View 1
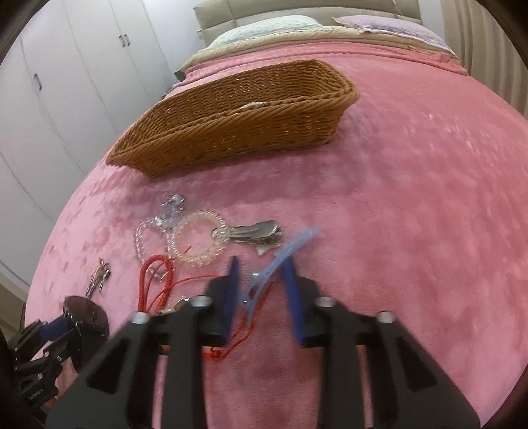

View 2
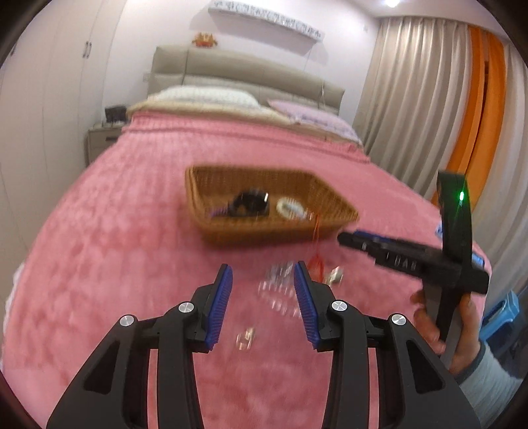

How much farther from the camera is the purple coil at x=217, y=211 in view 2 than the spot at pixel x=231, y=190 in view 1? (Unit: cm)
14.2 centimeters
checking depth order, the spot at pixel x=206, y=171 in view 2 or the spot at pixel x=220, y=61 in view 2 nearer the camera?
The spot at pixel x=206, y=171 in view 2
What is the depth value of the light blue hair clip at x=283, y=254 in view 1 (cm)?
Approximately 12.4 centimeters
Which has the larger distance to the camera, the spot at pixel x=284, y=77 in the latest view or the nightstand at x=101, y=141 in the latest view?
The spot at pixel x=284, y=77 in the latest view
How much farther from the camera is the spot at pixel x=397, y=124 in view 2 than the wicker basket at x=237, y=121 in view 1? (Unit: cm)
146.0 centimeters
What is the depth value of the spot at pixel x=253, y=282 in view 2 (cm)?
Approximately 24.3 centimeters
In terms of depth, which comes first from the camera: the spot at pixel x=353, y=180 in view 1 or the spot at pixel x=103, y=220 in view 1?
The spot at pixel x=353, y=180 in view 1
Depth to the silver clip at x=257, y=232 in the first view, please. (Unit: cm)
Approximately 13.6 centimeters
